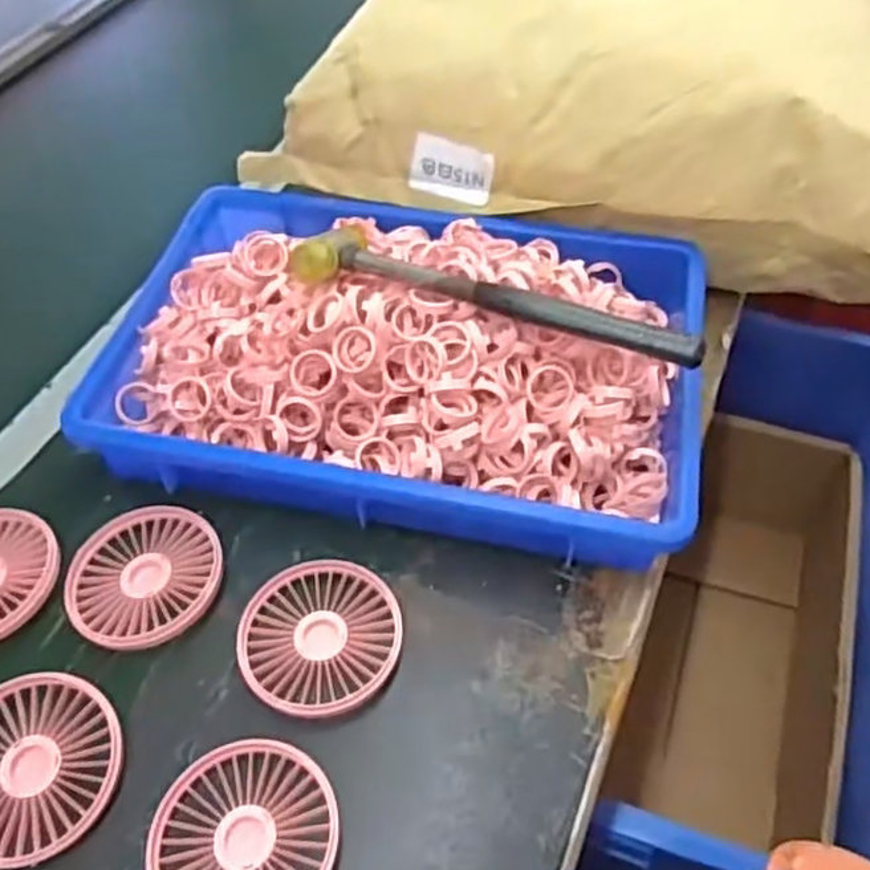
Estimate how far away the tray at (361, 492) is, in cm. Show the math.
Opposite edges: (84, 374), (702, 460)
Real size ≈ 39.8 cm
Size in pixels = √((702 - 84)² + (460 - 374)²) = 624 px
Focal length ≈ 830 px
Depth = focal length × real size / size in pixels = 830 × 39.8 / 624 = 52.9 cm
